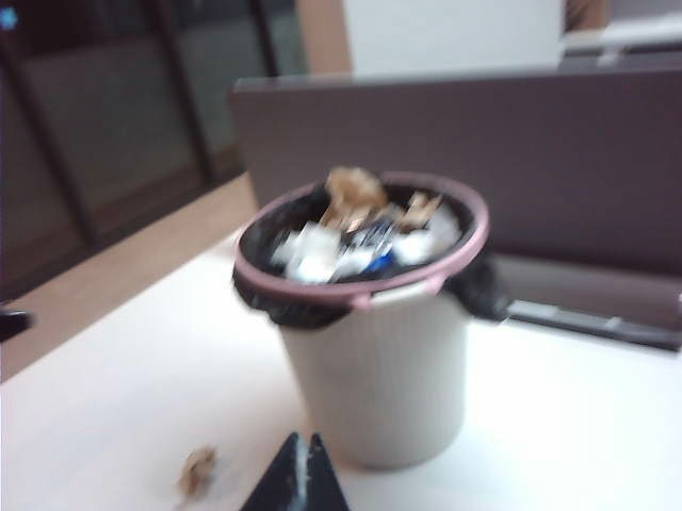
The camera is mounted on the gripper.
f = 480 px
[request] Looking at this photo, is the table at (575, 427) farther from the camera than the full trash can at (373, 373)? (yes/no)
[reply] yes
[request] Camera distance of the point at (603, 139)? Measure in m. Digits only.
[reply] 0.646
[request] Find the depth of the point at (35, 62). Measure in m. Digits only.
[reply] 2.791
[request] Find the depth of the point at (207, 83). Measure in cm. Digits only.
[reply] 383.5
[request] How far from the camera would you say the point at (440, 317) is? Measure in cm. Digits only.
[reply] 42.0
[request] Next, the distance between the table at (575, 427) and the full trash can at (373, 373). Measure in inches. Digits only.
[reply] 10.3
